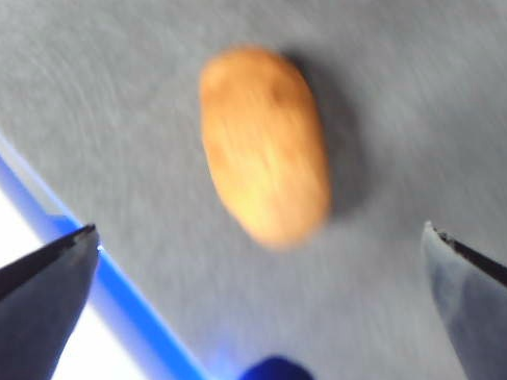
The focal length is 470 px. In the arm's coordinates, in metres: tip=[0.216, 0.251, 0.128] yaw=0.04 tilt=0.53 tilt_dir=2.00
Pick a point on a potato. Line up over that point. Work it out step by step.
Potato: at (264, 144)
Spot straight below the gripper: (307, 225)
Gap right in the image ≈ -0.017 m
Gap up in the image ≈ 0.035 m
Image right, in the arm's axes = (cos(yaw), sin(yaw)) = (cos(0.04), sin(0.04)) = (0.999, 0.040)
Image up, in the arm's axes = (-sin(yaw), cos(yaw)) = (-0.040, 0.999)
Move = gap right × image right + gap up × image up = -0.017 × (0.999, 0.040) + 0.035 × (-0.040, 0.999) = (-0.018, 0.034) m
Goal = tip + move = (0.216, 0.251) + (-0.018, 0.034) = (0.198, 0.285) m
Distance to move = √((-0.018)² + 0.034²) = 0.038 m
Lined up already (within 0.02 m)? 0.038 ≥ 0.02, so no
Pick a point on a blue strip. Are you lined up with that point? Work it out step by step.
Blue strip: at (123, 297)
Spot straight below the gripper: (307, 225)
Gap right in the image ≈ -0.113 m
Gap up in the image ≈ -0.046 m
Image right, in the arm's axes = (cos(yaw), sin(yaw)) = (cos(0.04), sin(0.04)) = (0.999, 0.040)
Image up, in the arm's axes = (-sin(yaw), cos(yaw)) = (-0.040, 0.999)
Move = gap right × image right + gap up × image up = -0.113 × (0.999, 0.040) + (-0.046) × (-0.040, 0.999) = (-0.111, -0.050) m
Goal = tip + move = (0.216, 0.251) + (-0.111, -0.050) = (0.105, 0.201) m
Distance to move = √((-0.111)² + (-0.050)²) = 0.122 m
Lined up (within 0.02 m)? 0.122 ≥ 0.02, so no
